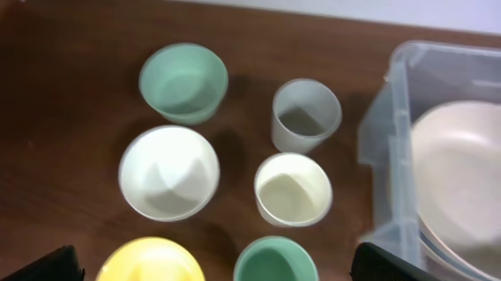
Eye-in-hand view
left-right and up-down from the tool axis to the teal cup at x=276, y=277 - Right by 7 centimetres, down by 20 centimetres
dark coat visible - No
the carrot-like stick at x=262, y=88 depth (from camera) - Can't see any carrot-like stick
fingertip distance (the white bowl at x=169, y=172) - 31 centimetres
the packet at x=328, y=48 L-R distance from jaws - No packet in this image
